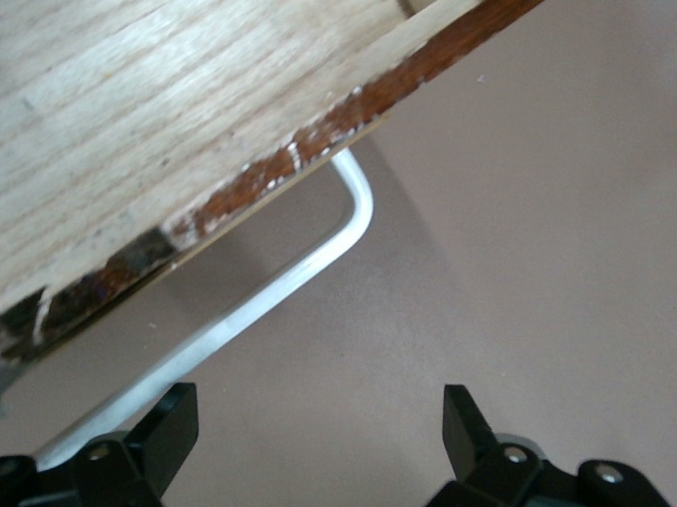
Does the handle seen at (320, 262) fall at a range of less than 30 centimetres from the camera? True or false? true
